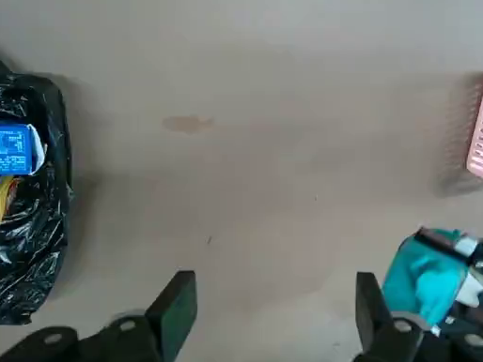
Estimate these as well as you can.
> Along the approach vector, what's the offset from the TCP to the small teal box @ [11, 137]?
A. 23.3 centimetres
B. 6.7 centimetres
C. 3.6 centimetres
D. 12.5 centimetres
A. 23.3 centimetres
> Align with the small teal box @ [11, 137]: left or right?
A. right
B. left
B. left
